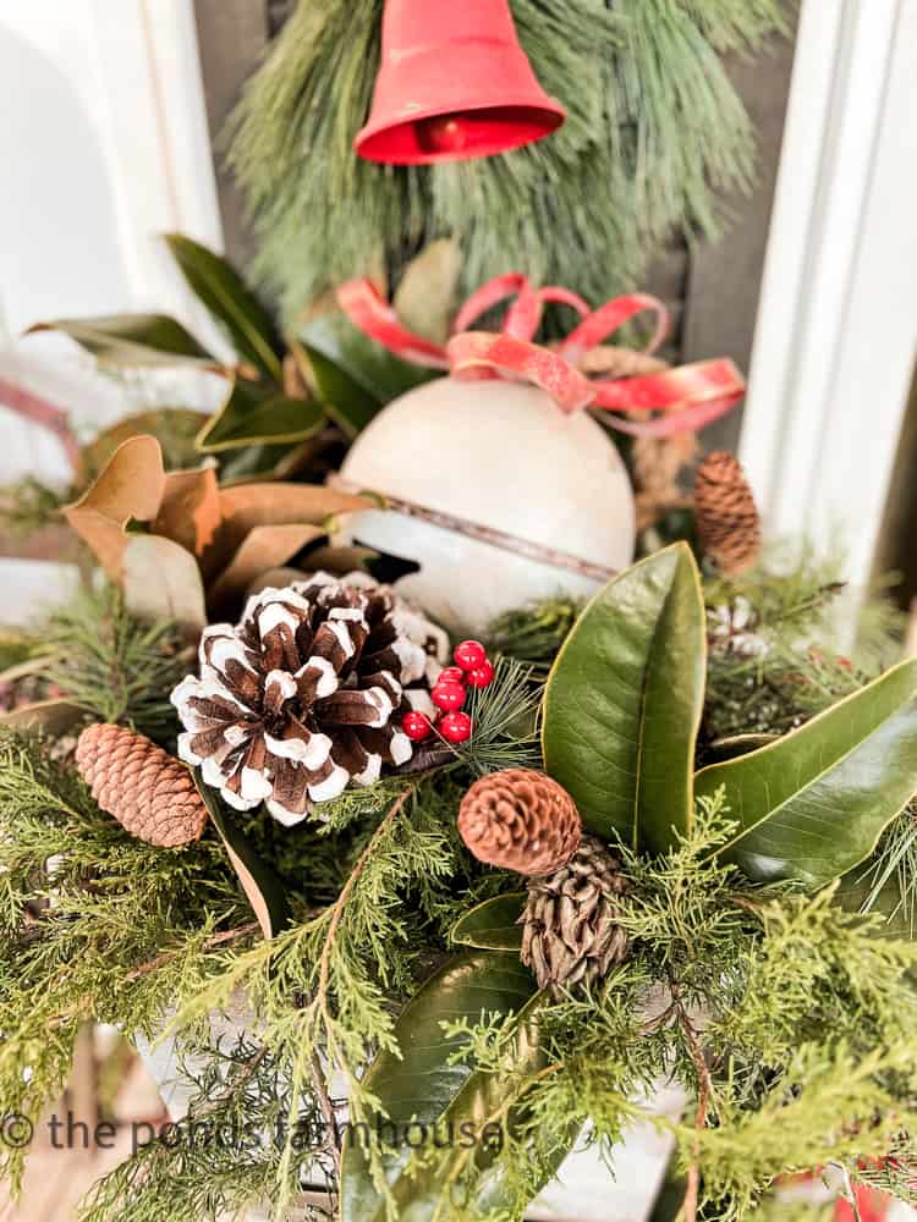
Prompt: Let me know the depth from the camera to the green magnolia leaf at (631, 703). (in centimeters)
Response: 41.6 cm.

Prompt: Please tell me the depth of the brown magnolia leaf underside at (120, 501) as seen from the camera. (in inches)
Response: 18.7 in.

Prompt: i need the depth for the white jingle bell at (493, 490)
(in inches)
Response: 20.5 in.

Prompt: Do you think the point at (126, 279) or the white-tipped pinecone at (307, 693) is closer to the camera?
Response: The white-tipped pinecone at (307, 693).

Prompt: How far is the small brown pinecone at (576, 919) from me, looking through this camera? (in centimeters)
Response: 40.8 cm.

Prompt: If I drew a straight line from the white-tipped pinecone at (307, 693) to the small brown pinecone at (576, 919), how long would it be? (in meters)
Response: 0.127 m.

